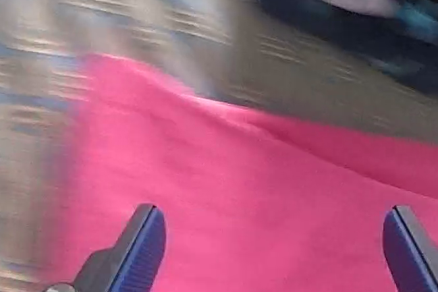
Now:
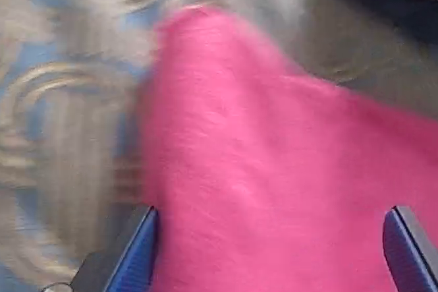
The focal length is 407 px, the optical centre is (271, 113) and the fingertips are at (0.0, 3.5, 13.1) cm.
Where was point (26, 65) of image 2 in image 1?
out of view
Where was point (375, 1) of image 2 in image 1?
[304, 22]
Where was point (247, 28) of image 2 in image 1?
[165, 66]
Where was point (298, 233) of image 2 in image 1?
[206, 244]
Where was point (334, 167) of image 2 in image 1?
[249, 185]
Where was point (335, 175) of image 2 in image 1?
[249, 193]
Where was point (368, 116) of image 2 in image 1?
[284, 136]
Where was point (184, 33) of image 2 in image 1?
[99, 78]
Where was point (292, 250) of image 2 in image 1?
[200, 262]
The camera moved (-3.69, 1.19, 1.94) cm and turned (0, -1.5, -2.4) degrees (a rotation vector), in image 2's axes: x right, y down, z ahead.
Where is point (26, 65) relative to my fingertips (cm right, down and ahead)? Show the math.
Match in image 1: out of view, so can't triangulate
Estimated depth ≈ 12.6 cm
Right of the camera ≈ -8.8 cm
Down from the camera ≈ -1.7 cm
From the fingertips = (right, down, depth) - fingertips = (-8.8, -1.7, 12.6) - (0.0, 3.5, 13.1) = (-8.8, -5.2, -0.5) cm
If I closed now, would that point be between the fingertips? no
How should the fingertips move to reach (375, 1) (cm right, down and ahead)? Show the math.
Match in image 1: (304, 22)
Lens distortion: too large to triangulate
Estimated depth ≈ 25.7 cm
Right of the camera ≈ 6.9 cm
Down from the camera ≈ -7.4 cm
From the fingertips = (right, down, depth) - fingertips = (6.9, -7.4, 25.7) - (0.0, 3.5, 13.1) = (6.9, -10.9, 12.6) cm
If I closed now, would that point be between the fingertips? no
